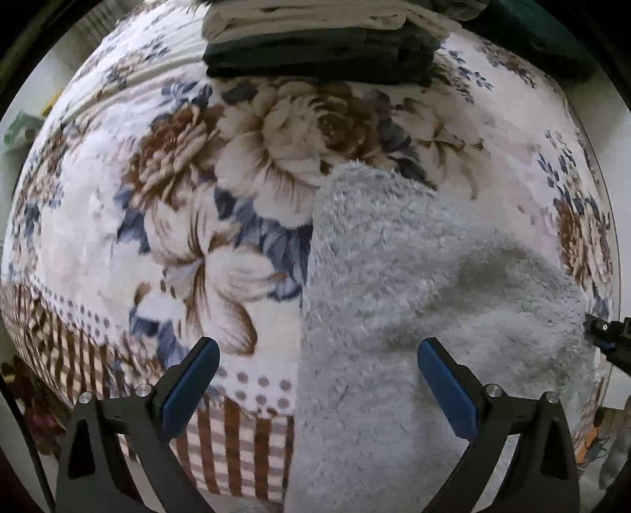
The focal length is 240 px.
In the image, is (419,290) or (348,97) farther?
(348,97)

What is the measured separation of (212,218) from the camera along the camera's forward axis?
0.19 metres

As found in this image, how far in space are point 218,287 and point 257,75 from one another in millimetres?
250

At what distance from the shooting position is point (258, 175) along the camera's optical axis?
19.7 cm

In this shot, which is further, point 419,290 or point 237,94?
point 237,94

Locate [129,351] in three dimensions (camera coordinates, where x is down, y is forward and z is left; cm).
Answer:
(8.5, 17.2, 18.7)

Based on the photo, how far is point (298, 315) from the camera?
0.18 metres

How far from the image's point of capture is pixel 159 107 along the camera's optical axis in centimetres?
20.8

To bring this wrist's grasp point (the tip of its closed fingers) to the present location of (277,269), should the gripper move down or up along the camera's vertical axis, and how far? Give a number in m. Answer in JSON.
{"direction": "up", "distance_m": 0.032}

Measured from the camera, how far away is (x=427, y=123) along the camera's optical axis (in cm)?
20.3

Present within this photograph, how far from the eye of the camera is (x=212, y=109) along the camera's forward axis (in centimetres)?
20.6

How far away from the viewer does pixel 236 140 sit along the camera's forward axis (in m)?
0.20

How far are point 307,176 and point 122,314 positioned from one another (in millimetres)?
227

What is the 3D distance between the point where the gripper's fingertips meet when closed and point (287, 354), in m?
0.06

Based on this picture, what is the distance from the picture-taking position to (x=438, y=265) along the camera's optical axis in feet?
0.55

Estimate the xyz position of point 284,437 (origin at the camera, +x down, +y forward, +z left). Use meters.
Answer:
(0.148, 0.165, 0.027)

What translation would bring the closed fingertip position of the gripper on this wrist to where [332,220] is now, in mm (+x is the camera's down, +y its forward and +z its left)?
(-70, 48, -14)

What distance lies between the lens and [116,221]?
0.623 ft

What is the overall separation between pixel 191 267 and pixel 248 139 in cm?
13.2

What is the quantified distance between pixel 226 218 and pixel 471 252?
0.687 feet

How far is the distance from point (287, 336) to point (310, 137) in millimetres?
179

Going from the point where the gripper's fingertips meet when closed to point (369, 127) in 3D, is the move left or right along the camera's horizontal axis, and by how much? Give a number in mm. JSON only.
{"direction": "right", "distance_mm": 54}

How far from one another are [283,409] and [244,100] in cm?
30.9

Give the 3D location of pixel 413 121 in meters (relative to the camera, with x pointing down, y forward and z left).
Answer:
(-0.154, 0.202, -0.104)
